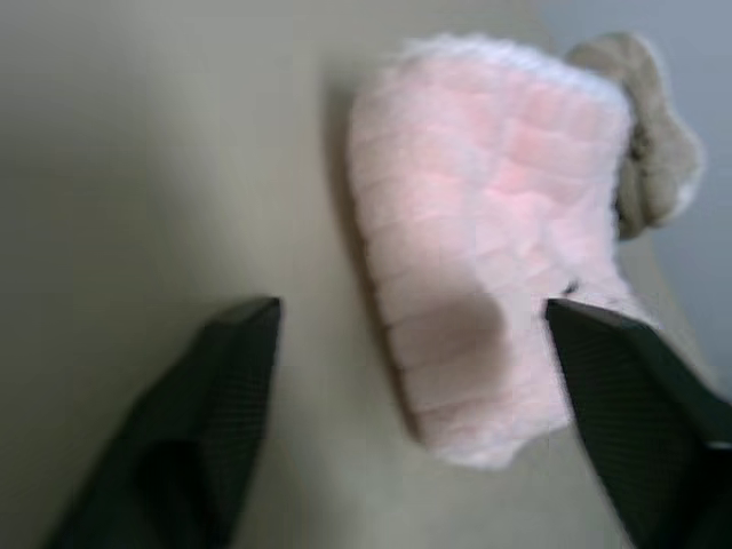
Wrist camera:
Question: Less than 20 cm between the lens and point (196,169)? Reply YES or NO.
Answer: YES.

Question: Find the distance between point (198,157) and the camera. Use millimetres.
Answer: 96 mm.

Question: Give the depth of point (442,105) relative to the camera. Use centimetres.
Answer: 11.0 cm.

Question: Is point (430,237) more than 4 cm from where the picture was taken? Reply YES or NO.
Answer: YES.

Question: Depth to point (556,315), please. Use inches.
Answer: 3.7 in.

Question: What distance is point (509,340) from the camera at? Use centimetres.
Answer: 11.0 cm.

